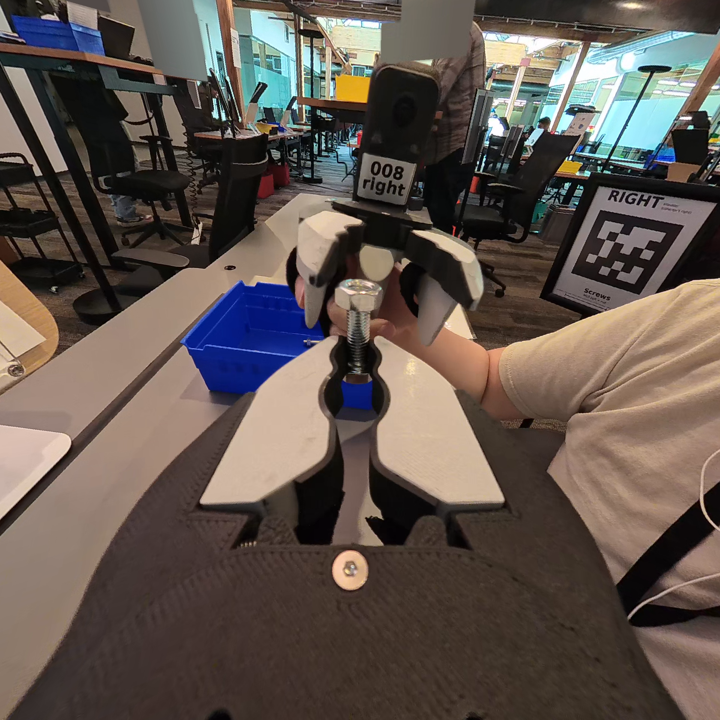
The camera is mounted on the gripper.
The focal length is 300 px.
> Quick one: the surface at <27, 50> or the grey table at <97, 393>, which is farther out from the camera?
The surface at <27, 50>.
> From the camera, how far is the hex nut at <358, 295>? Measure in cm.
11.1 centimetres.
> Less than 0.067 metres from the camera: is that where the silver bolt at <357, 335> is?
No.
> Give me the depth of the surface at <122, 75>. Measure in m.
1.821 metres.
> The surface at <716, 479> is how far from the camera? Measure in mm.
219 millimetres.
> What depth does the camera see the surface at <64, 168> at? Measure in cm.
418.6 centimetres.
